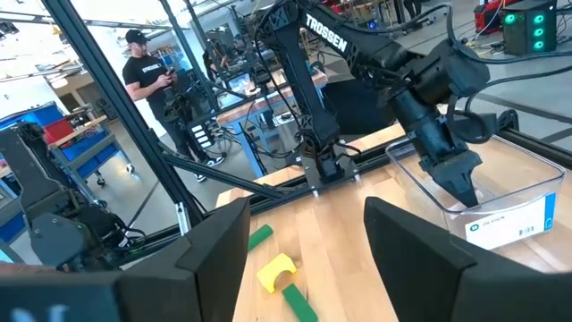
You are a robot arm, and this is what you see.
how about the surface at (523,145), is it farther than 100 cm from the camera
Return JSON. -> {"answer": false}
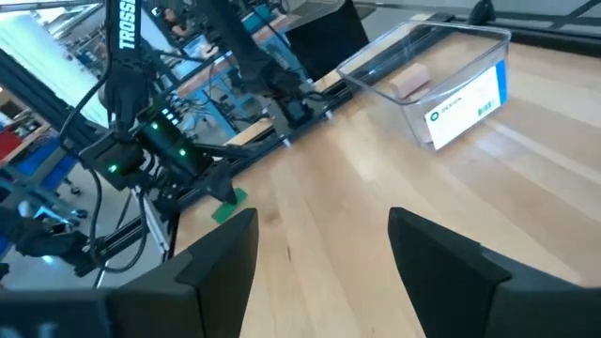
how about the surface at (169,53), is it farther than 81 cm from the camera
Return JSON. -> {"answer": true}
